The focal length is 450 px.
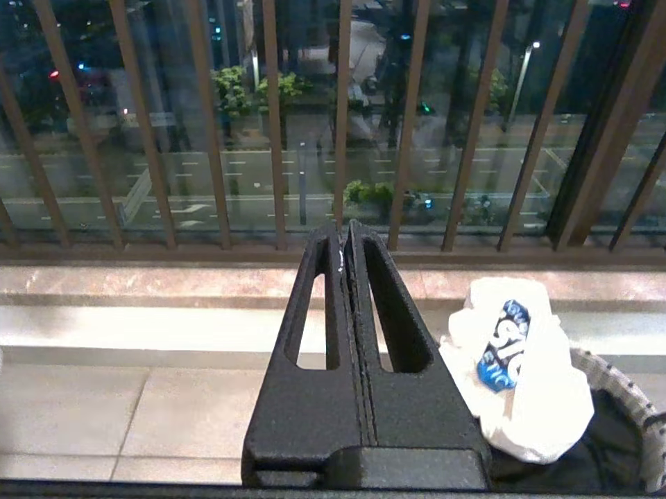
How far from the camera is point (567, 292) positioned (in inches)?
41.02

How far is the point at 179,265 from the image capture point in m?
1.047

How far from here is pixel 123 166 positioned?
0.932m

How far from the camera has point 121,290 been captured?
0.996m

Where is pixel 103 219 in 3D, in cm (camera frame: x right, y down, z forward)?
(-53.9, -7.1, 101.5)

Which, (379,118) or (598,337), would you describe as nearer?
(379,118)

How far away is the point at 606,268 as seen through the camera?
3.543ft

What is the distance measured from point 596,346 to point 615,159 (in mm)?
475

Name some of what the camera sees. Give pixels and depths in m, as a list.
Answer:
- T-shirt (513, 367): 0.685 m
- dark balcony railing (274, 125): 0.867 m

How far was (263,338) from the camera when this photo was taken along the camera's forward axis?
1.113 m

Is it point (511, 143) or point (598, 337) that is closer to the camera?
point (511, 143)

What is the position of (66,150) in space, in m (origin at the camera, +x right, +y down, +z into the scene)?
(-0.561, -0.209, 0.905)

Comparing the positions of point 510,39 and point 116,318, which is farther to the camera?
point 116,318

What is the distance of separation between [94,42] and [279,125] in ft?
1.181

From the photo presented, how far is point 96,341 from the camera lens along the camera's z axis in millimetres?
1108

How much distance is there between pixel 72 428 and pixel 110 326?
9.87 inches

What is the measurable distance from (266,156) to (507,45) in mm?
489

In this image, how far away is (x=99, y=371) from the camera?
1.135 metres
